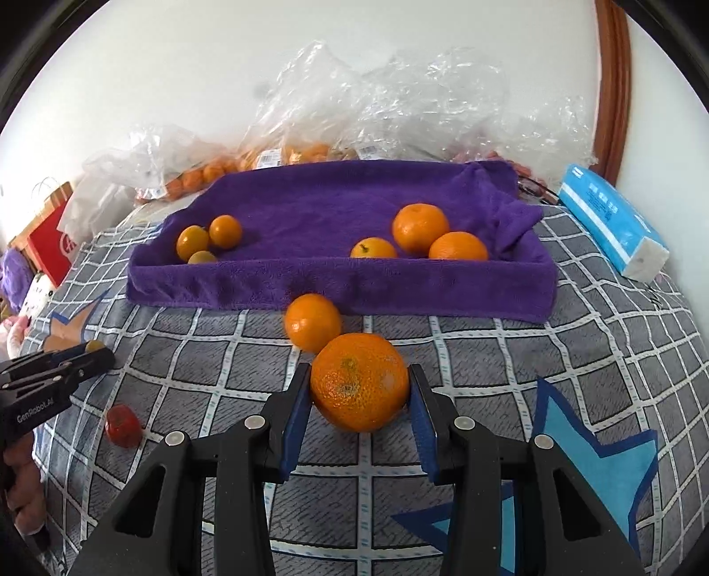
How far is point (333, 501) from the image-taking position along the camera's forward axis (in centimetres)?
9.1

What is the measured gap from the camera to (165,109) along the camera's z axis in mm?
354

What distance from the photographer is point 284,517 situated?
0.085 metres

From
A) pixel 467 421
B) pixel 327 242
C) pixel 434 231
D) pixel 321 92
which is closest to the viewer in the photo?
pixel 467 421

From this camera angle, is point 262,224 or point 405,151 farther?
point 405,151

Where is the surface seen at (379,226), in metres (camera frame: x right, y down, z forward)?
(0.018, -0.068, 0.239)

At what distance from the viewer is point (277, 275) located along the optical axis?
0.522 ft

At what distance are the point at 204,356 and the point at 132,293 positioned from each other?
0.380 feet

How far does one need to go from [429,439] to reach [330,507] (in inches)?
2.28

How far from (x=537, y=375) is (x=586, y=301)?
83 millimetres

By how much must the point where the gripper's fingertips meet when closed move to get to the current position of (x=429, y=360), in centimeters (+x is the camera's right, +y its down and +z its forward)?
(3.7, -0.5, 1.5)

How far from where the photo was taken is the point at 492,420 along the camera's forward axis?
0.381 feet

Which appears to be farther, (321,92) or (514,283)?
(321,92)

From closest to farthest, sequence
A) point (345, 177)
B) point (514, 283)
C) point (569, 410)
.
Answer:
1. point (569, 410)
2. point (514, 283)
3. point (345, 177)

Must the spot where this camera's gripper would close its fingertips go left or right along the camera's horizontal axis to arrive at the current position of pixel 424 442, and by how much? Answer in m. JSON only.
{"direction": "right", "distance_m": 0.019}

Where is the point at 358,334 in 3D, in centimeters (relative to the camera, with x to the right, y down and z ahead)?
(-0.1, 1.4, 11.4)

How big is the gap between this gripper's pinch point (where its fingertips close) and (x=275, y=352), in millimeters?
57

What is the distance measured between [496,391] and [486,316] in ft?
0.171

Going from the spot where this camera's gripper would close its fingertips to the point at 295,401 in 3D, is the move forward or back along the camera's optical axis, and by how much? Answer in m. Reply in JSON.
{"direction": "back", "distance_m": 0.042}

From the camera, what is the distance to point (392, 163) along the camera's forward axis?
0.962 ft

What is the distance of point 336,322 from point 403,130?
0.951ft

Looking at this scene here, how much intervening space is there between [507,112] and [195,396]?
22.45 inches

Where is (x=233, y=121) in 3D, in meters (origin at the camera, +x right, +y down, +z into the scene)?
(-0.241, -0.343, 0.394)

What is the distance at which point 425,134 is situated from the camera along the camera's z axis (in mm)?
301

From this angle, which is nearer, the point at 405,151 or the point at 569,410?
the point at 569,410

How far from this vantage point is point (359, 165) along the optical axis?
0.295 meters

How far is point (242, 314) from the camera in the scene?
0.174 meters
